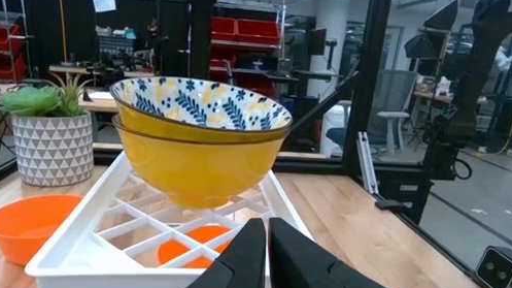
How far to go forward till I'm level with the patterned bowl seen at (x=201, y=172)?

Roughly 3.1in.

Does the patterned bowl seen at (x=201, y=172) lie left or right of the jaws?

Left.

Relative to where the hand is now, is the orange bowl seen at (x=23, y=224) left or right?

Left.

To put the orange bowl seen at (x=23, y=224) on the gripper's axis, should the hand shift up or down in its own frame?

Down.

